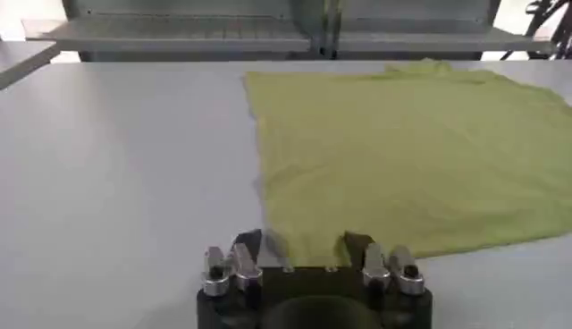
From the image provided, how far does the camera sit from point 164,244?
0.740 feet

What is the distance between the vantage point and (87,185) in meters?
0.276

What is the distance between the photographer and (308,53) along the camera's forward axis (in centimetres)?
108.1

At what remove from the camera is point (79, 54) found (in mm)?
1231

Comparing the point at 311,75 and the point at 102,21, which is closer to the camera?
the point at 311,75

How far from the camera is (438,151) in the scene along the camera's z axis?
345mm

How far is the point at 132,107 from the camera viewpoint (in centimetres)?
40.8

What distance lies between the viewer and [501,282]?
0.699ft

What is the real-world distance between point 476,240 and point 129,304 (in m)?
0.264

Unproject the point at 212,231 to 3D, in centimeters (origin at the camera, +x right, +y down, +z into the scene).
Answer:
(-6.0, 5.1, 23.7)

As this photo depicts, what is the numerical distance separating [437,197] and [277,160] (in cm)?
16.3

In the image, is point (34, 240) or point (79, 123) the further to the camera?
point (79, 123)

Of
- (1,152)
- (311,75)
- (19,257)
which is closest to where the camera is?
(19,257)

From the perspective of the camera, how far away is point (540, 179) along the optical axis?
311mm

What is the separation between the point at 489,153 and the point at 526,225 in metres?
0.119

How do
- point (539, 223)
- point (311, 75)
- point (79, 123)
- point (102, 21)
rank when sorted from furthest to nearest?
point (102, 21), point (311, 75), point (79, 123), point (539, 223)

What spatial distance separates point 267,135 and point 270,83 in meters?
0.166

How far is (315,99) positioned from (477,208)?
26.3 cm

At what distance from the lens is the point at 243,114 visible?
15.90 inches

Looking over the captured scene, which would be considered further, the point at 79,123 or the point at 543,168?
the point at 79,123

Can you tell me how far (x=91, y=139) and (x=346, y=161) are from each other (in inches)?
11.50

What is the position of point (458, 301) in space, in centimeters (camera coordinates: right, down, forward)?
(11.7, 9.1, 19.9)

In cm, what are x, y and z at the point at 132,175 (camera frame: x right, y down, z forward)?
(-15.3, 0.7, 29.0)
